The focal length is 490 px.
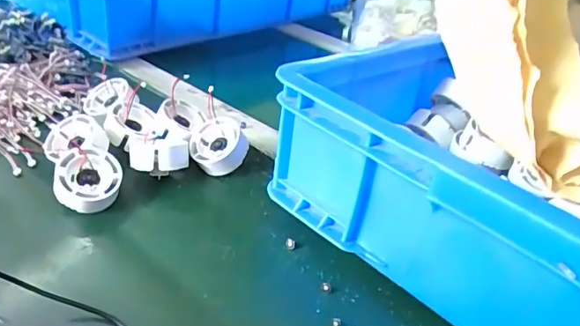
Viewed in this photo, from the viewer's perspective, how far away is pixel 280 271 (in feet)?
1.309

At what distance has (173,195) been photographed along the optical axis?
466mm

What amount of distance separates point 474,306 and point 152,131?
33.6 centimetres

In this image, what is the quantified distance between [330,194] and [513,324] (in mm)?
154

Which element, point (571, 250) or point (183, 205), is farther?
point (183, 205)

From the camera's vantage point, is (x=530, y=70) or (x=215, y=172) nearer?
(x=530, y=70)

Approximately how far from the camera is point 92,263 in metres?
0.392

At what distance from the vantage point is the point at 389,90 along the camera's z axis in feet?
1.794

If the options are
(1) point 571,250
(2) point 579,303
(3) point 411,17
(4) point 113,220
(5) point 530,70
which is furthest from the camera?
(3) point 411,17

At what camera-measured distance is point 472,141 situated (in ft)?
1.479

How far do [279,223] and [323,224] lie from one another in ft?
0.155

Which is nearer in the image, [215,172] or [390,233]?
[390,233]

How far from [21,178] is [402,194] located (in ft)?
1.149

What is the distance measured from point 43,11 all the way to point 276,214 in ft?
1.702

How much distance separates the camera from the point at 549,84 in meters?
0.337

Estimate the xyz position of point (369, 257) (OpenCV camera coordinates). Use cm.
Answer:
(6.1, 7.3, 37.7)

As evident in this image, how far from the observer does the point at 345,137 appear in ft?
1.172

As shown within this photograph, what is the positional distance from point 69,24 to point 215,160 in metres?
0.383

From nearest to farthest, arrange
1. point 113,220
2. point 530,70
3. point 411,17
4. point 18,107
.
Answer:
point 530,70 → point 113,220 → point 18,107 → point 411,17

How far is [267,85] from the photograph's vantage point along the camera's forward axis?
84.9 centimetres

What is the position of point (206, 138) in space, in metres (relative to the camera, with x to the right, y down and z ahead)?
(-0.084, -0.024, 0.492)

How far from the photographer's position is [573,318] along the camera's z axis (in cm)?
28.0

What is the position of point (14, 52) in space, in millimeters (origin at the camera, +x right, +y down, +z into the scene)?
(-352, -141, 618)
